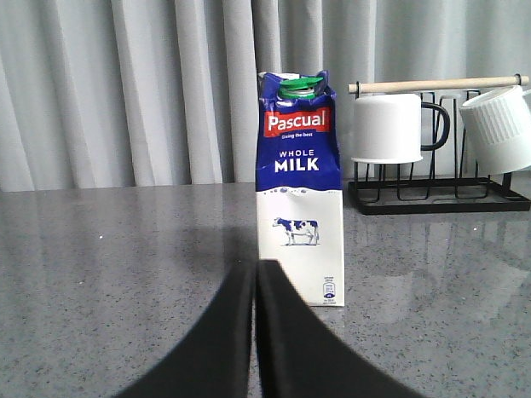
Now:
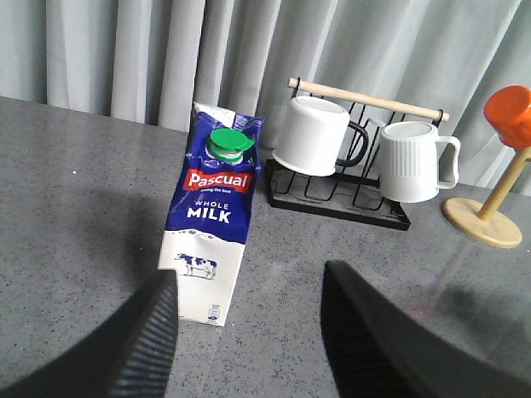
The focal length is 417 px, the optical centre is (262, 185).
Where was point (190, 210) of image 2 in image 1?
[276, 163]
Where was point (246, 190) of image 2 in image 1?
[327, 128]
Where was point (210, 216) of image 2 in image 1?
[298, 168]
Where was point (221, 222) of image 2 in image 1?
[310, 171]
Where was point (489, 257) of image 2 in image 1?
out of view
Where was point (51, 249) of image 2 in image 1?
[154, 272]
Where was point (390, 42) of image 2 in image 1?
[440, 41]
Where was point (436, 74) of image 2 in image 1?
[500, 58]
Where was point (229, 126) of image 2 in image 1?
[296, 78]
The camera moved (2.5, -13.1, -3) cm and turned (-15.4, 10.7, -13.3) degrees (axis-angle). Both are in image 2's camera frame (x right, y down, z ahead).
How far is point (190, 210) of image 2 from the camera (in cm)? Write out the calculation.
Same point in image 1: (276, 163)
Lens distortion: small
With the camera's turn undone = (276, 163) rotated by (15.4, -10.7, 13.3) degrees = (215, 41)
Parallax in y = 41 - 210 = -169 px
Pixels from centre = 41 - 185 = -144 px
Depth = (focal length · move down - pixels from centre · move ahead) / parallax = (417 · (-13.1) - (-144) · (-3)) / (-169) = (-5462.7 - 432) / (-169) = -5894.7 / (-169) = 34.9 cm
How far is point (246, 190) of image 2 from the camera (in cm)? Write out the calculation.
Same point in image 1: (327, 128)
Lens distortion: small
With the camera's turn undone = (327, 128) rotated by (15.4, -10.7, 13.3) degrees = (276, 18)
Parallax in y = 18 - 190 = -172 px
Pixels from centre = 18 - 185 = -167 px
Depth = (focal length · move down - pixels from centre · move ahead) / parallax = (417 · (-13.1) - (-167) · (-3)) / (-172) = (-5462.7 - 501) / (-172) = -5963.7 / (-172) = 34.7 cm
